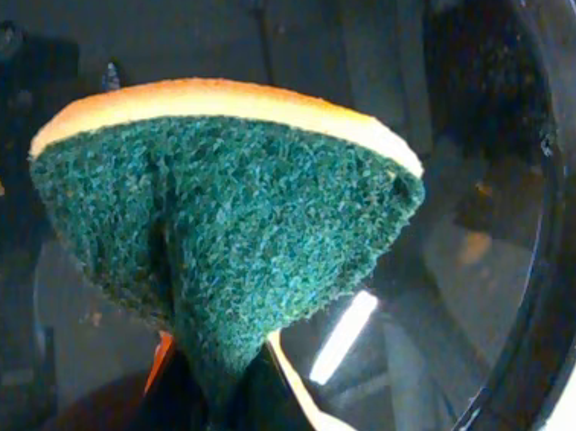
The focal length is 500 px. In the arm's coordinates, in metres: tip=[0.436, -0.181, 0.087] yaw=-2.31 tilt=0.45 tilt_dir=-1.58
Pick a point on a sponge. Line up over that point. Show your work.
Sponge: pixel (224, 220)
Spot straight below the gripper: (137, 225)
Offset right in the image: about -0.006 m (measured in the arm's xy plane; from this camera angle, the point appears right of the landing spot)
Offset up in the image: about 0.030 m
Image right, in the arm's axes = (cos(yaw), sin(yaw)) = (cos(-2.31), sin(-2.31)) = (-0.674, -0.739)
Image up, in the arm's axes = (-sin(yaw), cos(yaw)) = (0.739, -0.674)
Move = offset right * image right + offset up * image up = -0.006 * (-0.674, -0.739) + 0.030 * (0.739, -0.674) = (0.026, -0.016) m
Goal = tip + move = (0.436, -0.181) + (0.026, -0.016) = (0.462, -0.197) m
Length of the move = sqrt(0.026^2 + (-0.016)^2) = 0.031 m
Lined up before moving (within 0.02 m)? 0.031 >= 0.02, so no
